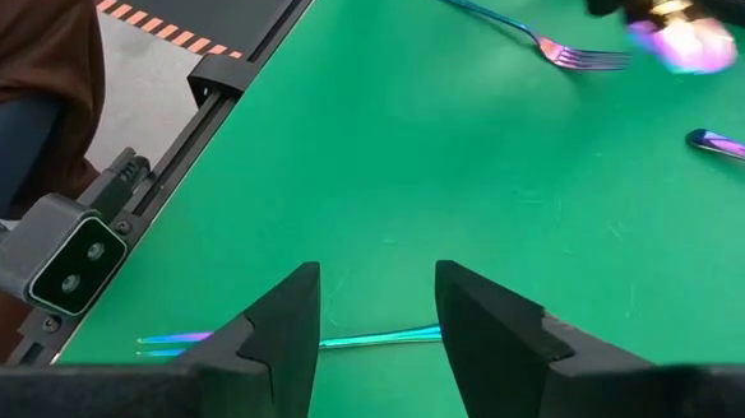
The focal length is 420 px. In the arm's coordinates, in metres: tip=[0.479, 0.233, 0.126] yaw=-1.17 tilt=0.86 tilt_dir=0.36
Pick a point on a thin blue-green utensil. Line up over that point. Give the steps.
Thin blue-green utensil: pixel (375, 339)
Going straight down, the gripper lands at: (345, 352)
Error right in the image ≈ 0.016 m
Error up in the image ≈ 0.006 m
Image right, in the arm's axes = (cos(yaw), sin(yaw)) = (cos(-1.17), sin(-1.17)) = (0.390, -0.921)
Image up, in the arm's axes = (-sin(yaw), cos(yaw)) = (0.921, 0.390)
Move = error right * image right + error up * image up = 0.016 * (0.390, -0.921) + 0.006 * (0.921, 0.390) = (0.012, -0.012) m
New position = tip + move = (0.479, 0.233) + (0.012, -0.012) = (0.491, 0.221) m
Distance to move = sqrt(0.012^2 + (-0.012)^2) = 0.017 m
Lined up to begin with (within 0.02 m)? 0.017 < 0.02, so yes
